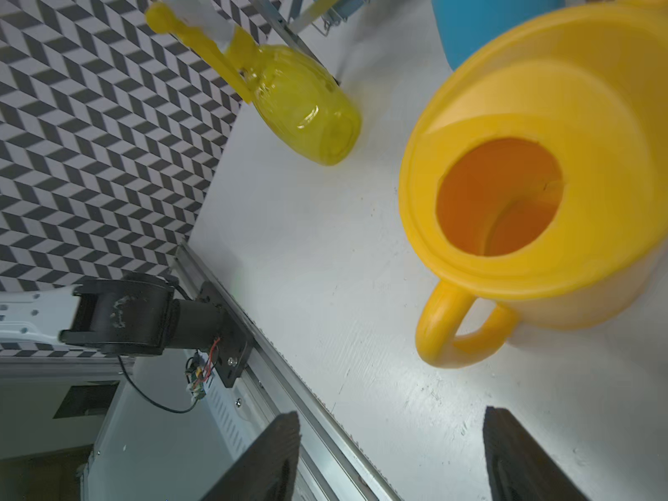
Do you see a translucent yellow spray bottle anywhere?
Yes.
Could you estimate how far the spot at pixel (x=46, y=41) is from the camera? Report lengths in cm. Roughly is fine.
47 cm.
